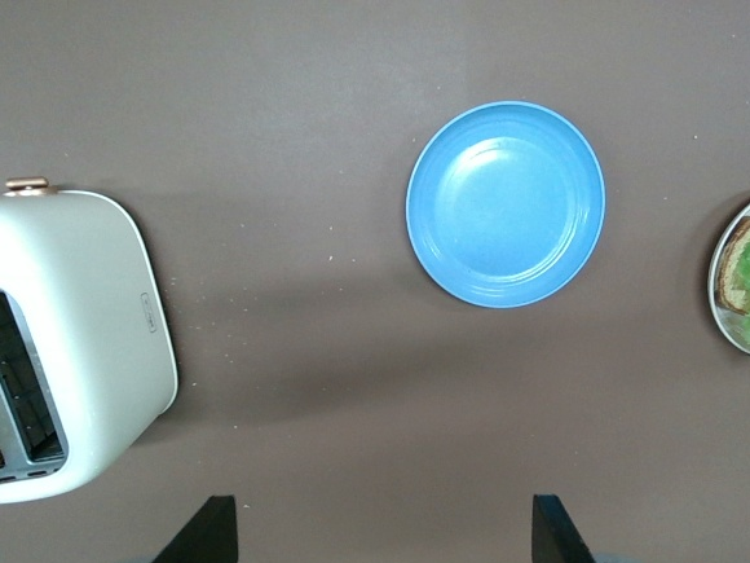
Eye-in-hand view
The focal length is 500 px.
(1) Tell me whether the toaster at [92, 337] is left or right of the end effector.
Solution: From what I can see, left.
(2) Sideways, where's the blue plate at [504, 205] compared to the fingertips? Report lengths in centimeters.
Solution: About 9.7 centimeters right, I think.
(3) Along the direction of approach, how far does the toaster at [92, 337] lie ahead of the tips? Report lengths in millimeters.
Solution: About 209 millimeters along the axis.
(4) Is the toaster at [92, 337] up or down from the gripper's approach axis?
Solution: Move the gripper up.
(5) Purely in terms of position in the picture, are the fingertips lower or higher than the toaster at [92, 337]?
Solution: The fingertips are lower in the picture.
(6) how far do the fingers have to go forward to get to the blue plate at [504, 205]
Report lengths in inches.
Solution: The blue plate at [504, 205]: 13.9 inches.
